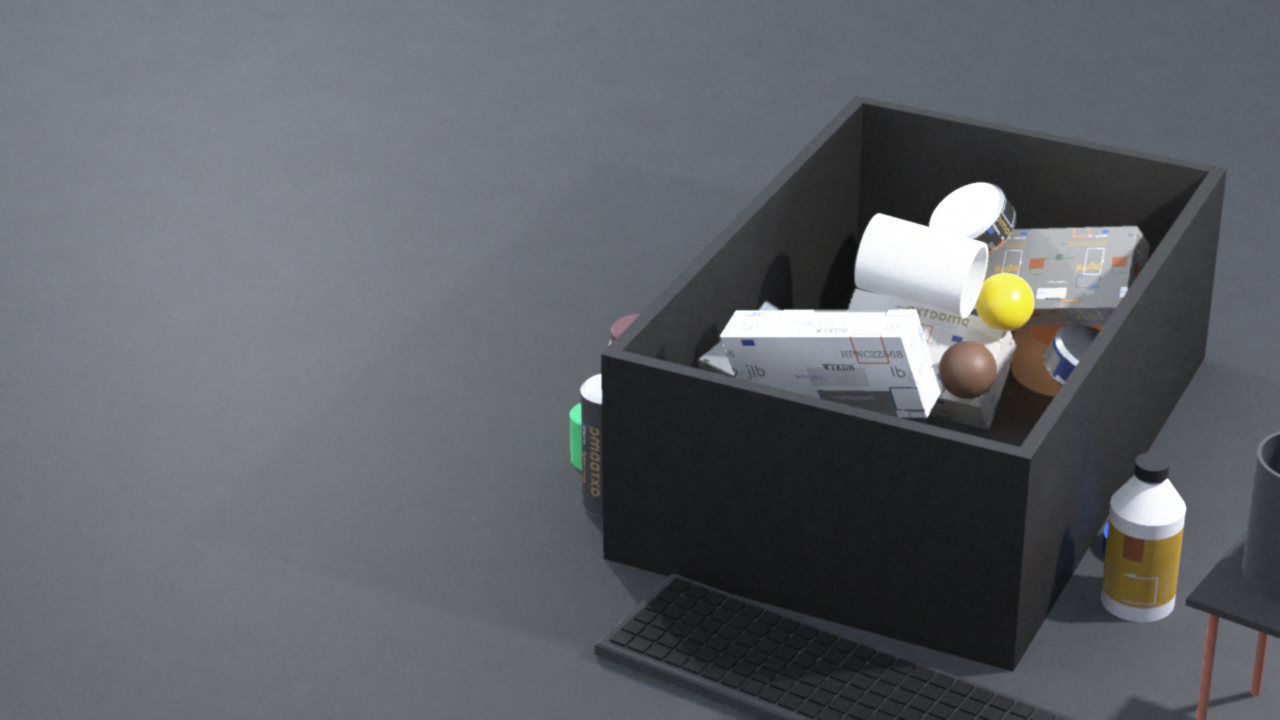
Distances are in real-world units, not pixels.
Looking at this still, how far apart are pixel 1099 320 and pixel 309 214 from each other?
945 millimetres

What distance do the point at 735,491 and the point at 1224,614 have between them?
46.9cm

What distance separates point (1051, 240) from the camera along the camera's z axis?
2.757 meters

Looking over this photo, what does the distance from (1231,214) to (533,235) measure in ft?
2.617

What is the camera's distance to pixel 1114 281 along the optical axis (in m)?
2.703

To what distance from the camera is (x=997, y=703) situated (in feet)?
7.656

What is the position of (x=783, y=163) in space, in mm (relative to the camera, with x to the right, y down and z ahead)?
(170, -233, 3261)

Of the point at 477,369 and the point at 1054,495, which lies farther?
the point at 477,369

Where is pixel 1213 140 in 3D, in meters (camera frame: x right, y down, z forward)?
(0.690, -0.264, 3.310)

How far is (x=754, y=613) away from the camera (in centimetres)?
244.7

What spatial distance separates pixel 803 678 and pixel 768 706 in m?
0.047

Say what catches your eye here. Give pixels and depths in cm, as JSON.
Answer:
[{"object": "ball", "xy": [1005, 302], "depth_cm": 266.6}]

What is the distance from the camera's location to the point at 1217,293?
2984 millimetres

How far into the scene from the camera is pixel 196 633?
2453mm

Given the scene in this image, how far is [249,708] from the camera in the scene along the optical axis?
2359 millimetres

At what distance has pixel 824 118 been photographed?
11.047 ft

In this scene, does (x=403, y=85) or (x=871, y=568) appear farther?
(x=403, y=85)

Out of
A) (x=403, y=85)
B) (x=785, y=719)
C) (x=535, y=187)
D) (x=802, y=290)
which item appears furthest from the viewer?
(x=403, y=85)
